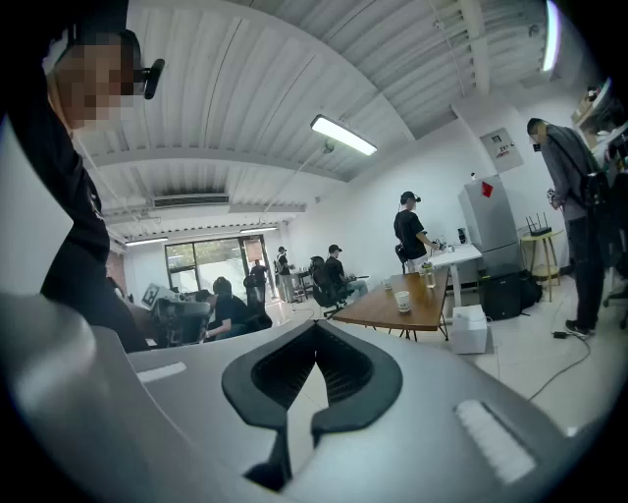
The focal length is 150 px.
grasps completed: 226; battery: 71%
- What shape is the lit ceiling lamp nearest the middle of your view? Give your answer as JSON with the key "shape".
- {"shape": "rectangular"}
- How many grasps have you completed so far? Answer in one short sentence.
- I have completed 226 grasps so far.
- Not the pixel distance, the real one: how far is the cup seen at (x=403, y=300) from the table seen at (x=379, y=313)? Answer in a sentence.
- A string stretched from the cup seen at (x=403, y=300) to the table seen at (x=379, y=313) would measure 0.17 metres.
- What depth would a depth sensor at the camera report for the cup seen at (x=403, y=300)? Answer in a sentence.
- The scene depth at the cup seen at (x=403, y=300) is 0.68 metres.
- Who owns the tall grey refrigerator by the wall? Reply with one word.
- Unknown
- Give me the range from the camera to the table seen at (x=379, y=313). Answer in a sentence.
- In camera coordinates, the table seen at (x=379, y=313) has a depth of 0.78 metres.
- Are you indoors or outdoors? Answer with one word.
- Indoors
